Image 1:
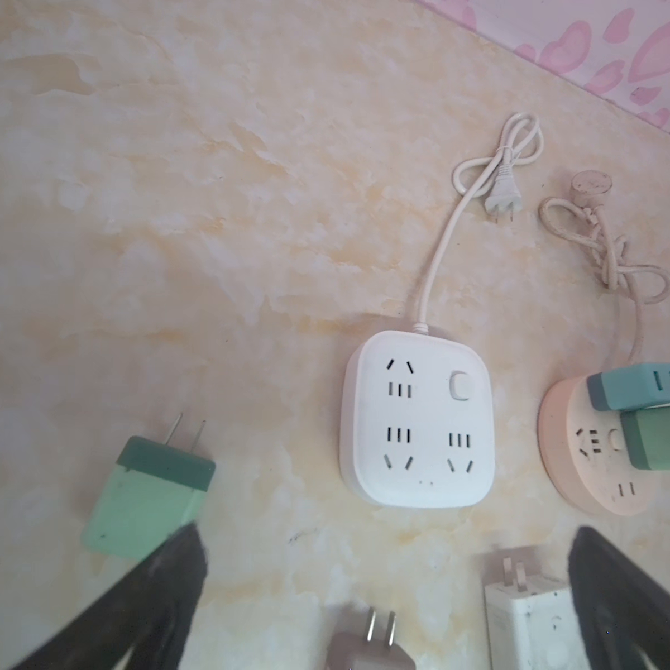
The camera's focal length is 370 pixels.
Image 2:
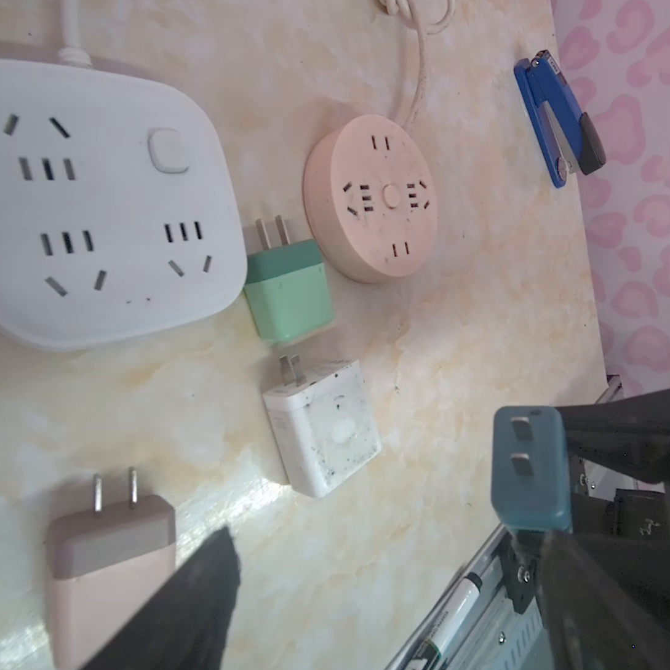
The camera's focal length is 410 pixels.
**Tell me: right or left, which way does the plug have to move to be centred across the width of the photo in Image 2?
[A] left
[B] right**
[B] right

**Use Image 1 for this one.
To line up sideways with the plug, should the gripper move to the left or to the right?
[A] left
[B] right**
[B] right

